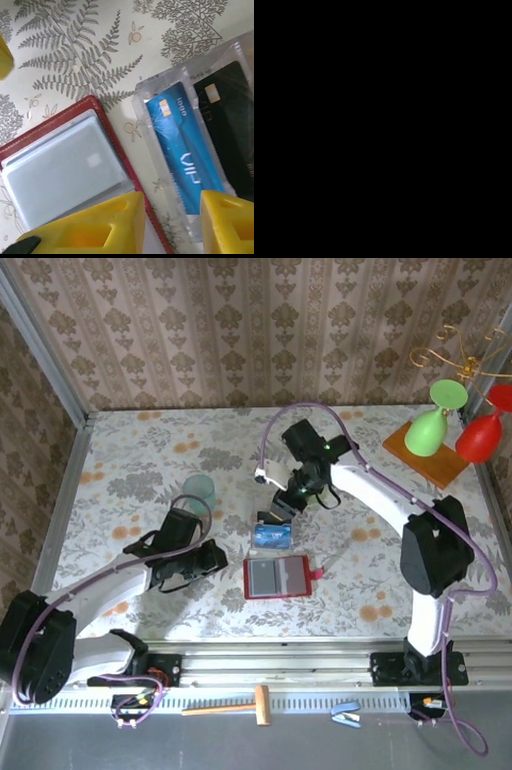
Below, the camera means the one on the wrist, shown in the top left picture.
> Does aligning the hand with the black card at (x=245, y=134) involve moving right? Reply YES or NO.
YES
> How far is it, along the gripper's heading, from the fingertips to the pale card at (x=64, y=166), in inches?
4.1 inches
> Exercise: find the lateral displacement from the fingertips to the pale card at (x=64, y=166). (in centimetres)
8.3 centimetres left
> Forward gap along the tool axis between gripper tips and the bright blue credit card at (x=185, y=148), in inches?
3.2 inches
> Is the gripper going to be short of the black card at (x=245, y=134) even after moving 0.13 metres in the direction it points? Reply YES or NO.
NO
